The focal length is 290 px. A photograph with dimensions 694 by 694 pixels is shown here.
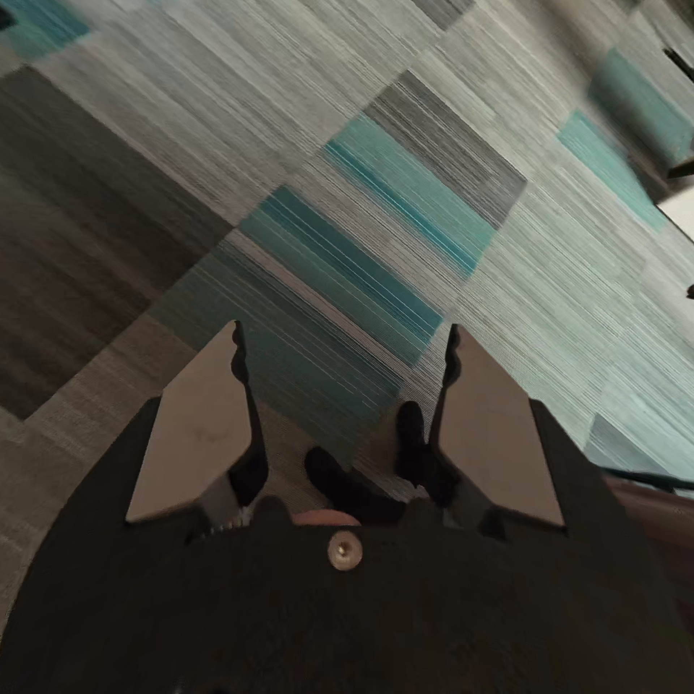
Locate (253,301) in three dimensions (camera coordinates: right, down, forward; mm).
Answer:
(-358, -175, 1117)

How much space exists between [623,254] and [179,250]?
2414 millimetres

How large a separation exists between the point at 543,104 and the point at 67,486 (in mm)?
3034

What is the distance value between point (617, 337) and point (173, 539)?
2192 millimetres

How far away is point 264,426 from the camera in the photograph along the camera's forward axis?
1.039 meters

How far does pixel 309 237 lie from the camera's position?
48.58 inches

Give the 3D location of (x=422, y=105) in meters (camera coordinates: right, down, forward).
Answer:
(0.408, -1.303, 1.571)

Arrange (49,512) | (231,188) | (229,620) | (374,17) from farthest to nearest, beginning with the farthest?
(374,17) → (231,188) → (49,512) → (229,620)

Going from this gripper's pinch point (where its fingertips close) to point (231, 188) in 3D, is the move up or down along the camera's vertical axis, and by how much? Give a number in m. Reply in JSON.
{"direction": "up", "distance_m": 0.629}

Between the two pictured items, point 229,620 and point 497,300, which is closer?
point 229,620

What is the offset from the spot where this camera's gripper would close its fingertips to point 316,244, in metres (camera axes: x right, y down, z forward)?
(-0.128, -0.420, 1.084)

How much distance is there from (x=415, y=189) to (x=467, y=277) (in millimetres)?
506

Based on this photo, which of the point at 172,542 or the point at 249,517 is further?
the point at 249,517

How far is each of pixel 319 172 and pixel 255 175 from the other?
0.284 meters

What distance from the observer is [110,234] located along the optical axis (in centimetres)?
102.8

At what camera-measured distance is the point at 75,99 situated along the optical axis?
108.6cm

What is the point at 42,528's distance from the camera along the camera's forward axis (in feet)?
2.720

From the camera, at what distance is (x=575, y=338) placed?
1.529m

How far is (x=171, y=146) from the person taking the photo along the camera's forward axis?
3.780 ft

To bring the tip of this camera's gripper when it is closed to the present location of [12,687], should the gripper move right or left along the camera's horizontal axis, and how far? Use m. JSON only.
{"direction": "left", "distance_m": 0.045}

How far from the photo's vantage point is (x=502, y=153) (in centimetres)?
166.7

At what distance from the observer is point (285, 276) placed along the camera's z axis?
117.0 centimetres

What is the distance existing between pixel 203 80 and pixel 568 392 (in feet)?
7.213

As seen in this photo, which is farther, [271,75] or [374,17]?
[374,17]

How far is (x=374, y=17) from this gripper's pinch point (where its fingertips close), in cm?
231.6

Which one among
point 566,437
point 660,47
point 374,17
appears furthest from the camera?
point 660,47

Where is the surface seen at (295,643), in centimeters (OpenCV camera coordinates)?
(-0.7, 4.1, 4.0)
